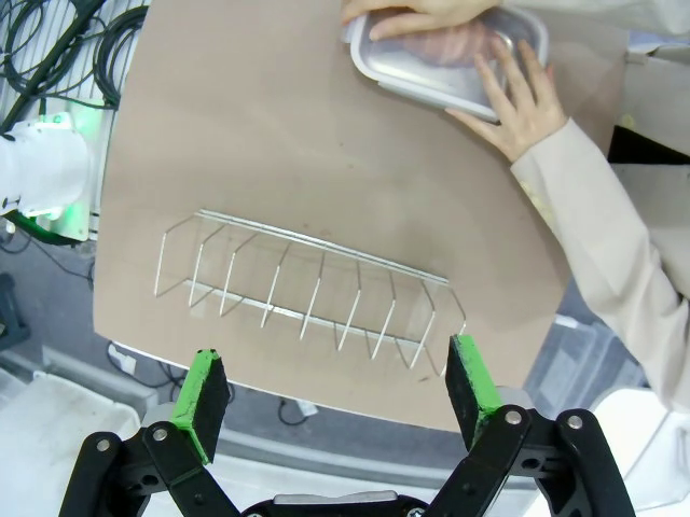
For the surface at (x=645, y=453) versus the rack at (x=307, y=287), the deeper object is the surface at (x=645, y=453).
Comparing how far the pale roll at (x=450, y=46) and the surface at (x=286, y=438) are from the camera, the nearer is the pale roll at (x=450, y=46).
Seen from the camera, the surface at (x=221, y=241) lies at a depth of 17.1 inches.
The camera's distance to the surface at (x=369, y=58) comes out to 15.0 inches.
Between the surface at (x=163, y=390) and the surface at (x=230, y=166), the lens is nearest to the surface at (x=230, y=166).
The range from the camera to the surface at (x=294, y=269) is 17.4 inches.
